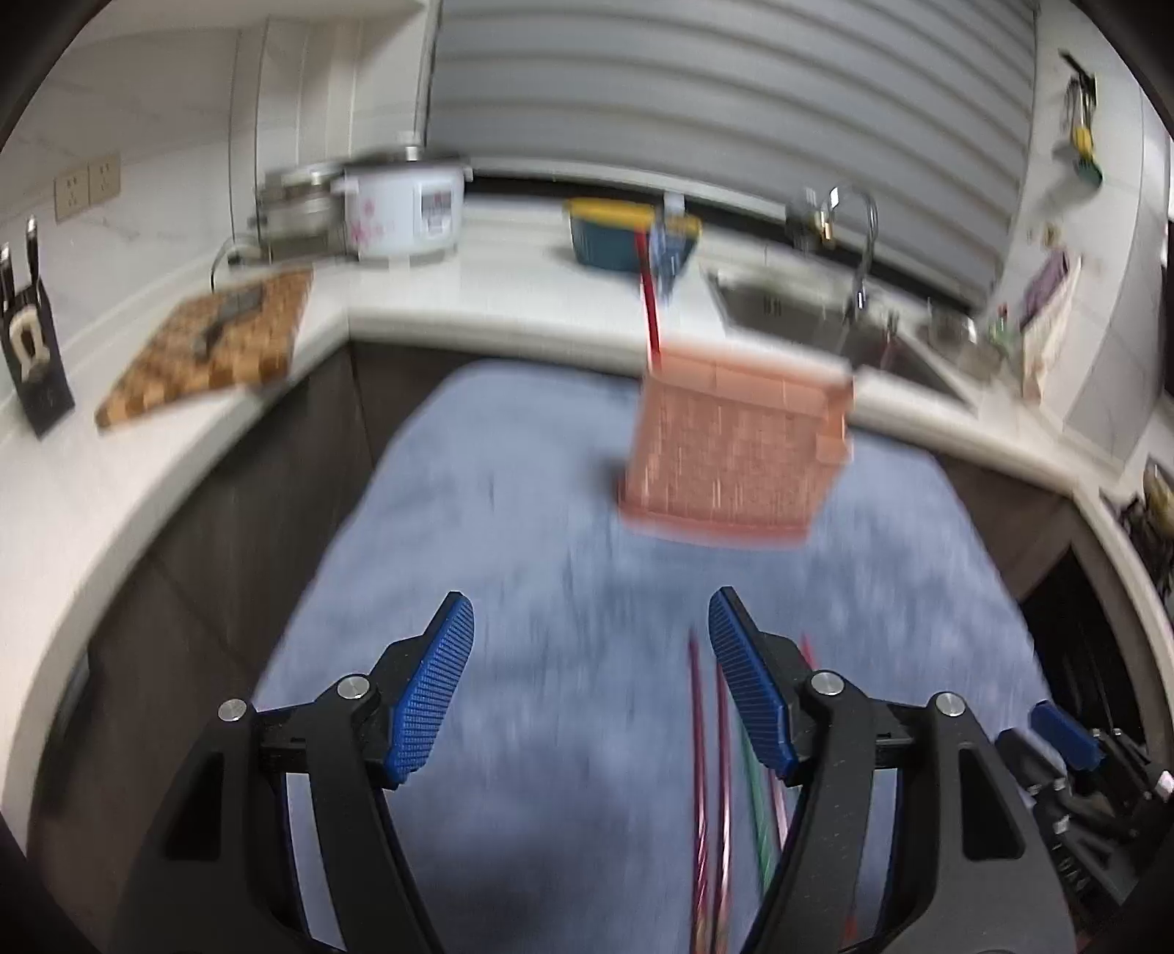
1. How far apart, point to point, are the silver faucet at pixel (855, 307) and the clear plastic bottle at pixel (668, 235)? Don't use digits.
fifty-eight centimetres
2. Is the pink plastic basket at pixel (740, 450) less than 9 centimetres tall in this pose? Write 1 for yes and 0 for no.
0
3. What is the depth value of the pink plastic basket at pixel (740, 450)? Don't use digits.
thirty-three centimetres
